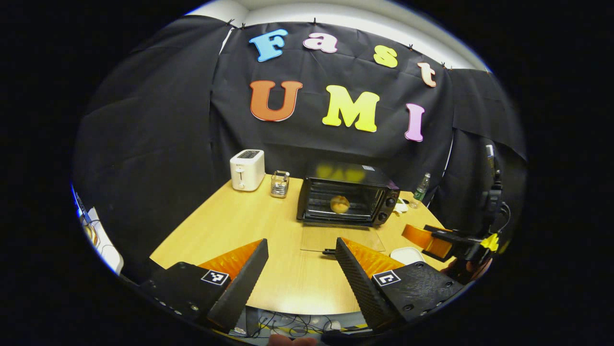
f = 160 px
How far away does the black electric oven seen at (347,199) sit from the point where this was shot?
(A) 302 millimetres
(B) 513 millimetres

(B) 513 millimetres

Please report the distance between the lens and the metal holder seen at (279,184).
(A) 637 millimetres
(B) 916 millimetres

(A) 637 millimetres

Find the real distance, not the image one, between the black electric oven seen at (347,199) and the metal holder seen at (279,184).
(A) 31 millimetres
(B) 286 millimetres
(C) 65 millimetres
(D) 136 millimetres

(B) 286 millimetres

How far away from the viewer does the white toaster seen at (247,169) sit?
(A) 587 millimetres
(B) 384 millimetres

(A) 587 millimetres

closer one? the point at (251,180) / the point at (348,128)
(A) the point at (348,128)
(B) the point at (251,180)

(B) the point at (251,180)

